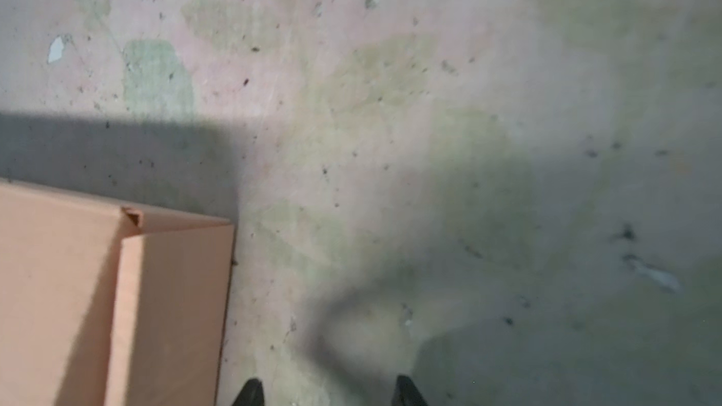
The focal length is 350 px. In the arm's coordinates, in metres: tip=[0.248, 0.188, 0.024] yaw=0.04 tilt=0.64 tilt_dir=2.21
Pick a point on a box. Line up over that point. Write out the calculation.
Box: pixel (25, 310)
Going straight down, the gripper lands at: (339, 370)
Gap right in the picture ~ -0.068 m
Gap up in the picture ~ 0.022 m
Picture right, in the arm's axes = (cos(yaw), sin(yaw)) = (cos(0.04), sin(0.04)) = (0.999, 0.040)
Picture up, in the arm's axes = (-sin(yaw), cos(yaw)) = (-0.040, 0.999)
Move = gap right * picture right + gap up * picture up = -0.068 * (0.999, 0.040) + 0.022 * (-0.040, 0.999) = (-0.069, 0.019) m
Target = tip + move = (0.248, 0.188) + (-0.069, 0.019) = (0.179, 0.207) m
Length of the move = sqrt((-0.069)**2 + 0.019**2) = 0.072 m
Lined up before moving (within 0.02 m)? 0.072 >= 0.02, so no
